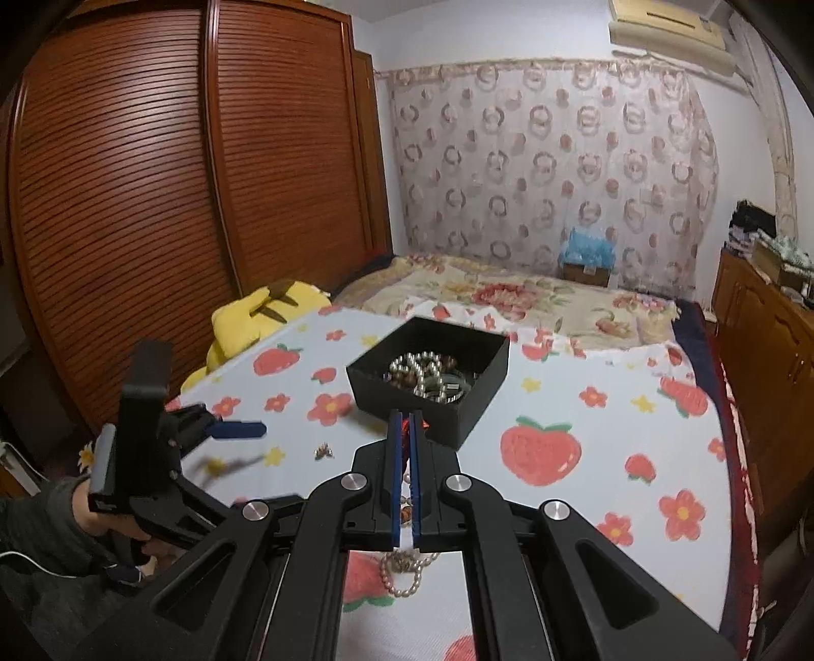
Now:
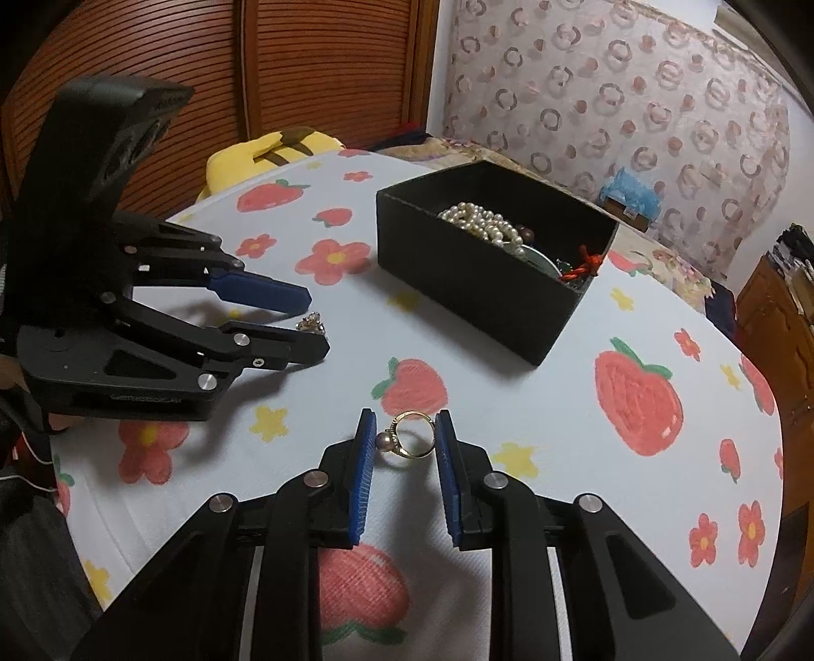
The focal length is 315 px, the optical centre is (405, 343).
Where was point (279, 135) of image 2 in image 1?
[266, 291]
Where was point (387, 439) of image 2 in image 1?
hidden
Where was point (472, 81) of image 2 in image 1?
[423, 188]
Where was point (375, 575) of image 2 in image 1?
[376, 571]
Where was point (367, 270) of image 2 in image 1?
[351, 412]
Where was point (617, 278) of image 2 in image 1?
[528, 369]
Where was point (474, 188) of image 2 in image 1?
[412, 337]
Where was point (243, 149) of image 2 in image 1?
[241, 307]
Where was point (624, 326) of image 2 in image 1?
[531, 404]
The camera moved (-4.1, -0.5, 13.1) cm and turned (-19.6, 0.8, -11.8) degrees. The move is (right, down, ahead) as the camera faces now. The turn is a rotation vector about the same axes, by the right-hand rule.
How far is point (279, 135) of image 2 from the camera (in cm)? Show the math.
In image 1: (266, 291)
Lens distortion: too large to triangulate
Depth ≈ 55.0 cm
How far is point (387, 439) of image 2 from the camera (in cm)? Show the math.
In image 1: hidden, so can't triangulate
Depth ≈ 12.9 cm
